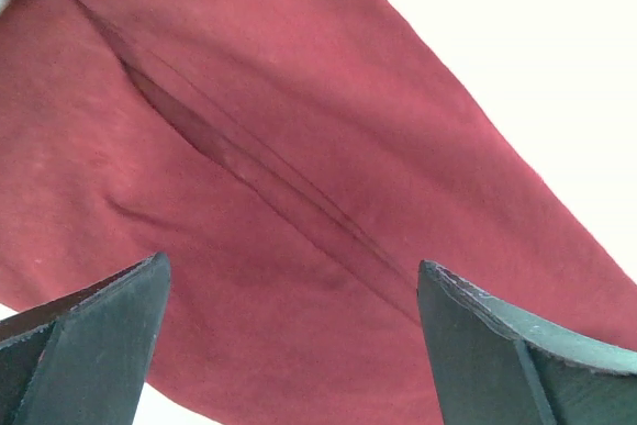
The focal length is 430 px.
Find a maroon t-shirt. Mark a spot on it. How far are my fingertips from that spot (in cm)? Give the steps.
Where the fingertips would meet: pixel (292, 268), depth: about 14.9 cm
Maroon t-shirt: pixel (234, 112), depth: about 20.9 cm
Forward = object depth - fingertip depth = 20.9 - 14.9 = 6.0 cm
Right of the fingertips: about -3.1 cm
Down from the fingertips: about -6.9 cm
Total distance = sqrt(forward^2 + right^2 + down^2) = sqrt(6.0^2 + (-3.1)^2 + (-6.9)^2) = 9.7 cm
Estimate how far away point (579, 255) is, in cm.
29.6
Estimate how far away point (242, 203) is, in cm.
22.5
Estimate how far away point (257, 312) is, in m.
0.247
